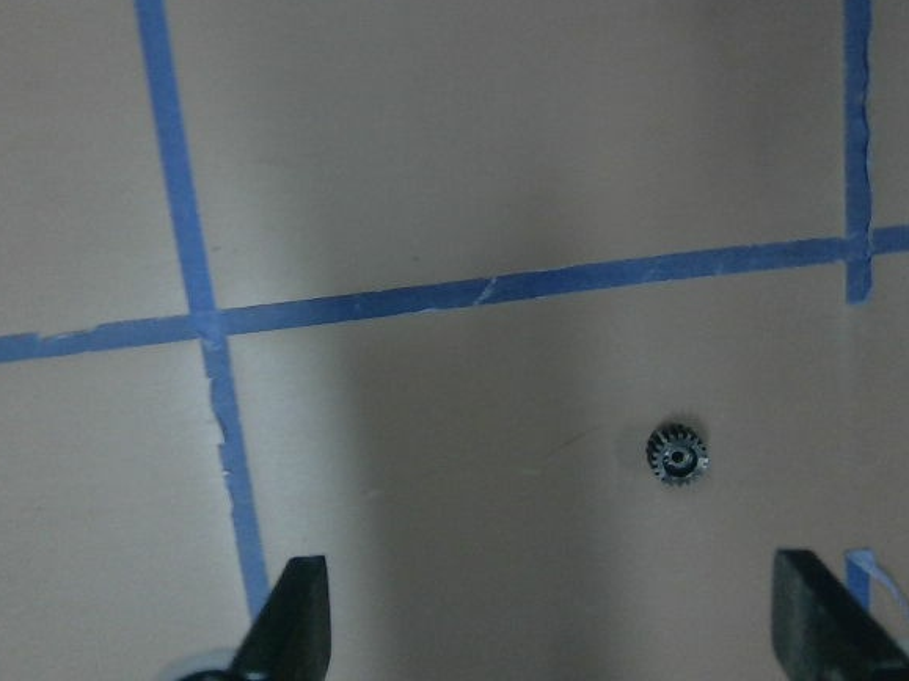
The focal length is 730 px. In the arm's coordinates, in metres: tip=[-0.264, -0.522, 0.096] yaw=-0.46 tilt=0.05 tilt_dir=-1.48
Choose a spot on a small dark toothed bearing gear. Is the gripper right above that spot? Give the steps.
Small dark toothed bearing gear: pixel (675, 449)
Spot straight below the gripper: (515, 408)
Gap right in the picture ≈ 0.061 m
Gap up in the picture ≈ -0.017 m
Picture right, in the arm's axes = (cos(yaw), sin(yaw)) = (cos(-0.46), sin(-0.46)) = (0.896, -0.444)
Picture up, in the arm's axes = (-sin(yaw), cos(yaw)) = (0.444, 0.896)
Move = gap right · picture right + gap up · picture up = 0.061 · (0.896, -0.444) + (-0.017) · (0.444, 0.896) = (0.047, -0.042) m
Target = tip + move = (-0.264, -0.522) + (0.047, -0.042) = (-0.217, -0.564) m
Distance to move = √(0.047² + (-0.042)²) = 0.063 m
Lined up (within 0.02 m)? 0.063 ≥ 0.02, so no
